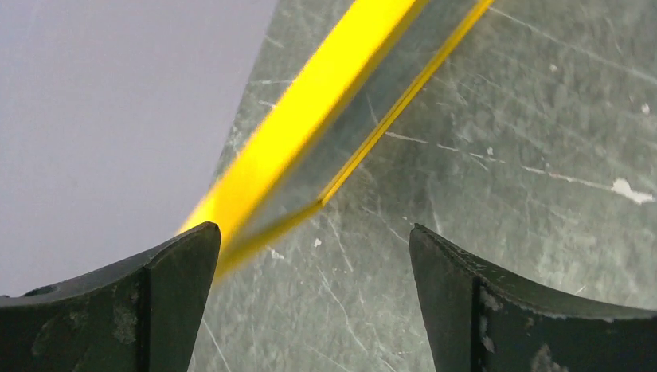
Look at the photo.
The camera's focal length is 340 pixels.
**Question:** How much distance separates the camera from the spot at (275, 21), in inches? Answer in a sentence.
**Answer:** The spot at (275, 21) has a depth from the camera of 25.2 inches.

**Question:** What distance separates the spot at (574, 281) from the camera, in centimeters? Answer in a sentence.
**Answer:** The distance from the camera to the spot at (574, 281) is 33.8 centimeters.

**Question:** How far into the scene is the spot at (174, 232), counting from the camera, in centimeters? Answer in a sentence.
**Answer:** The spot at (174, 232) has a depth from the camera of 62.8 centimeters.

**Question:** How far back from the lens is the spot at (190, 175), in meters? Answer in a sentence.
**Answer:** From the viewpoint of this photo, the spot at (190, 175) is 0.619 meters away.

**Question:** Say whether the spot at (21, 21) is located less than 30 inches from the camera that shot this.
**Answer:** yep

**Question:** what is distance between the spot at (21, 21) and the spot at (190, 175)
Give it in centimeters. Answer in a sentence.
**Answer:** The actual distance between the spot at (21, 21) and the spot at (190, 175) is close to 30.3 centimeters.

